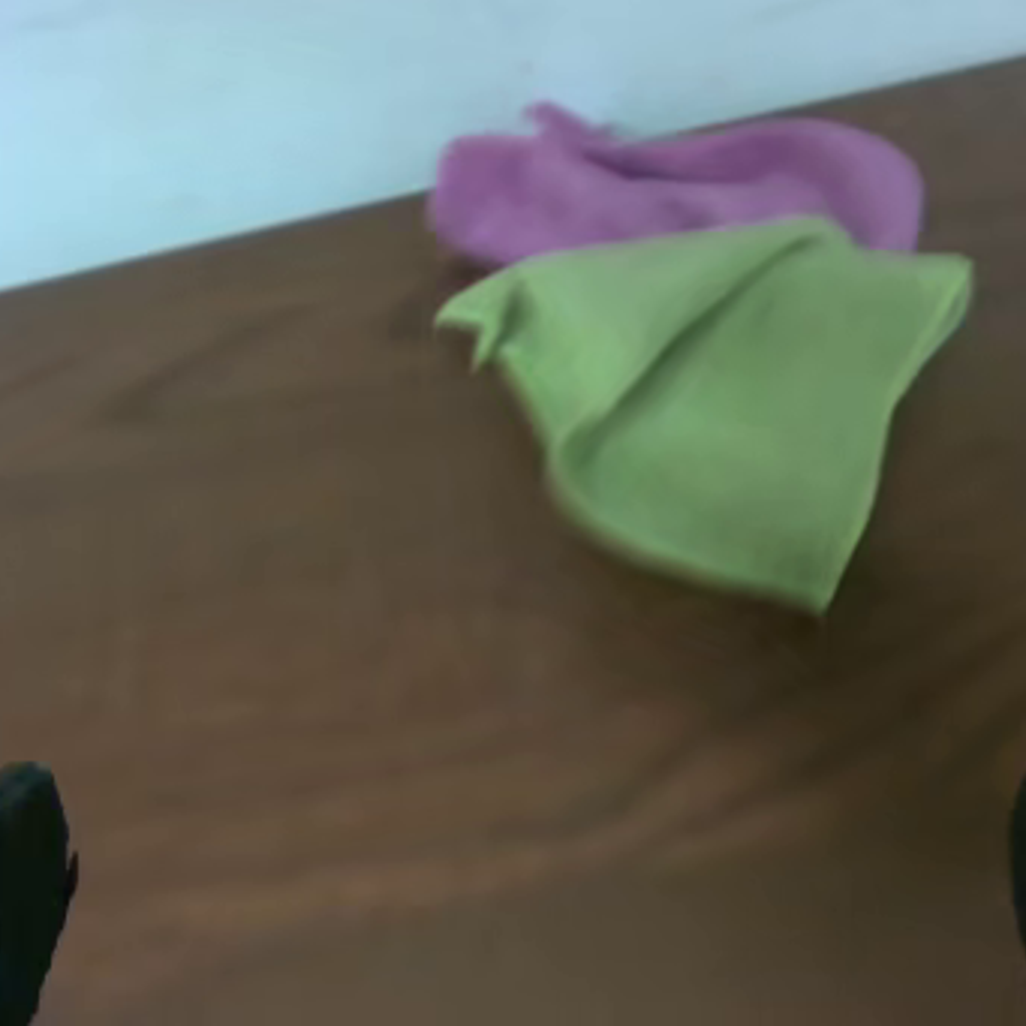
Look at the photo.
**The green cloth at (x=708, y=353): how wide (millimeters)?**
Probably around 124 millimeters.

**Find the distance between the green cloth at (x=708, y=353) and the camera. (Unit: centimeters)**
Approximately 36.1 centimeters.

